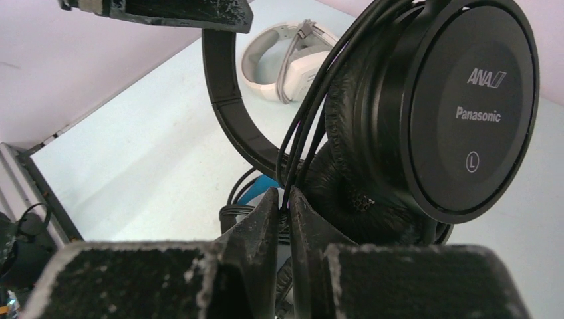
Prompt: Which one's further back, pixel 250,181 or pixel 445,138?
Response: That's pixel 250,181.

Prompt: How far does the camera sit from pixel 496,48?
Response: Approximately 0.118 meters.

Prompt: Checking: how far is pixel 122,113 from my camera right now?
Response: About 0.585 meters from the camera.

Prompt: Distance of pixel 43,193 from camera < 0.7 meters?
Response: Yes.

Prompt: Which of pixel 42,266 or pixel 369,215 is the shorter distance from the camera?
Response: Pixel 42,266 is closer to the camera.

